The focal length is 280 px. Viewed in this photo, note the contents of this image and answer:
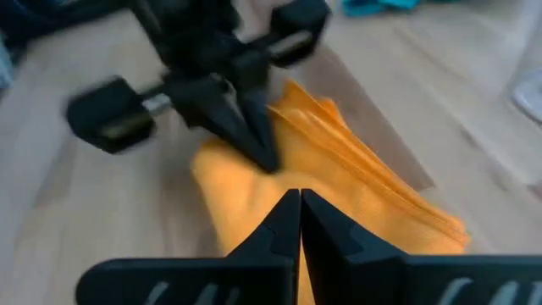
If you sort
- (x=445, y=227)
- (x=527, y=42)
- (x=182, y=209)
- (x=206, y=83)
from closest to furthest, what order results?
(x=445, y=227), (x=206, y=83), (x=182, y=209), (x=527, y=42)

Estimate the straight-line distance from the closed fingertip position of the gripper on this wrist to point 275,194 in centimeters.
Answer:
7.2

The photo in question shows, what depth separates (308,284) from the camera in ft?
0.488

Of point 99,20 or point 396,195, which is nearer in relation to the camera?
point 396,195

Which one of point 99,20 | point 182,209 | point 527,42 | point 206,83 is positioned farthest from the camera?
point 99,20

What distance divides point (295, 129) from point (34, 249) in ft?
0.694

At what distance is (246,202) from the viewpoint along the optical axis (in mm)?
178

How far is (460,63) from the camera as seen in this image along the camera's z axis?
0.741 ft

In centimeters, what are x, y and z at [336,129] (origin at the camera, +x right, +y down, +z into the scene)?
(4.3, -1.7, 18.9)

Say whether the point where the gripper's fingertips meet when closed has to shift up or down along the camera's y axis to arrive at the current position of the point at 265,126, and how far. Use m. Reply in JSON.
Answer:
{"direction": "up", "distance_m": 0.038}

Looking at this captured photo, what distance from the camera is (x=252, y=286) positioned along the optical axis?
0.116 ft

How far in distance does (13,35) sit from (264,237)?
57.0cm

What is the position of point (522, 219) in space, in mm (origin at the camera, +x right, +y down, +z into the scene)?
(137, 36, 150)

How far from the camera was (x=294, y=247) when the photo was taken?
62 mm

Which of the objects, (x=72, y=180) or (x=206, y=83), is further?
(x=72, y=180)

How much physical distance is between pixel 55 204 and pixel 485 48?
1.253 feet

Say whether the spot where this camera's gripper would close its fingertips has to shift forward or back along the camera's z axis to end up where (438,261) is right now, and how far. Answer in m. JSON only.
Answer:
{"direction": "back", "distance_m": 0.074}

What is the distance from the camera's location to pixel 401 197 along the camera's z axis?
161 millimetres

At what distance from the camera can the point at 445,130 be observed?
192 millimetres

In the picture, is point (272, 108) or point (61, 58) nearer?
point (272, 108)

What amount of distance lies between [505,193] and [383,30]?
0.611 feet

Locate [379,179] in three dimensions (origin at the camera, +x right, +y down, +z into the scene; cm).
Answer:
(6.5, 1.6, 16.9)

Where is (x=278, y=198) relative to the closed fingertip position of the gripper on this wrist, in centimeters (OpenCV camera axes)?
(-0.8, 1.1, 6.8)

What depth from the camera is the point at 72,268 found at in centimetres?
18.5

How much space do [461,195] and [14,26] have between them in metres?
0.611

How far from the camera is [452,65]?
0.743 ft

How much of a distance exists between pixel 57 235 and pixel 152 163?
0.279 feet
